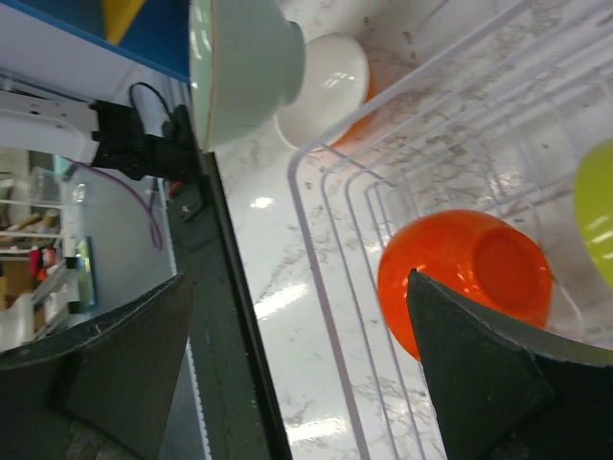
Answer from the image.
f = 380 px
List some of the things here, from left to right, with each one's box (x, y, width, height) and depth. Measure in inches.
1. pale green bowl: [190, 0, 115, 151]; 8.0 in
2. white bowl: [275, 34, 95, 115]; 16.0 in
3. white dish rack: [288, 0, 325, 460]; 12.2 in
4. orange bowl: [331, 67, 45, 83]; 14.1 in
5. orange bowl: [377, 210, 175, 149]; 8.1 in
6. lime green bowl: [574, 139, 39, 148]; 7.1 in

